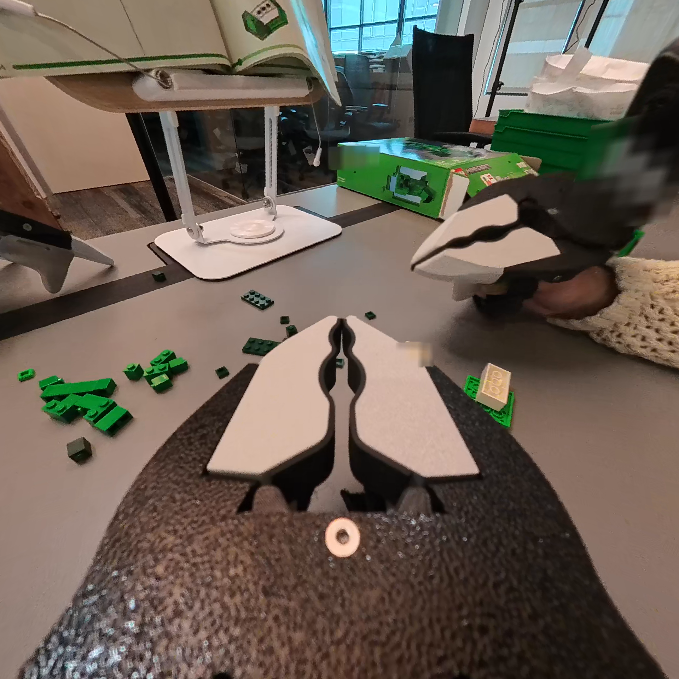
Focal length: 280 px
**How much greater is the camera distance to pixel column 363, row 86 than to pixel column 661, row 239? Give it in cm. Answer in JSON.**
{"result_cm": 286.9}

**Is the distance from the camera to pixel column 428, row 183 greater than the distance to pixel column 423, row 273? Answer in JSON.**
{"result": true}

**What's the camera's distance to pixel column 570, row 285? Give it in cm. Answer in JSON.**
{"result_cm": 22.4}

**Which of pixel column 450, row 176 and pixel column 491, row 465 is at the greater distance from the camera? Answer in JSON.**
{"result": "pixel column 450, row 176"}

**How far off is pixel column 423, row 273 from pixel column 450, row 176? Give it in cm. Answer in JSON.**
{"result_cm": 31.8}

